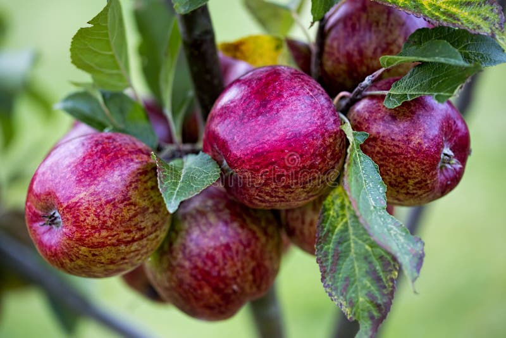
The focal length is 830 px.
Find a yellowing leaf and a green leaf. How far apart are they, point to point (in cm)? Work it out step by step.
Yellowing leaf: at (257, 50), depth ~ 50.4 cm
Green leaf: at (376, 207), depth ~ 37.4 cm
Difference in the image plane ~ 10.5 cm
Depth difference = 50.4 - 37.4 = 13.0 cm
Total distance = sqrt(difference in the image plane**2 + depth difference**2) = sqrt(10.5**2 + 13.0**2) = 16.7 cm
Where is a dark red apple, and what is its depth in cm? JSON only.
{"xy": [275, 138], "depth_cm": 39.8}
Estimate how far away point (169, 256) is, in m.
0.46
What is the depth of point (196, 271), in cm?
45.6
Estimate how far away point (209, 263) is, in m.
0.46
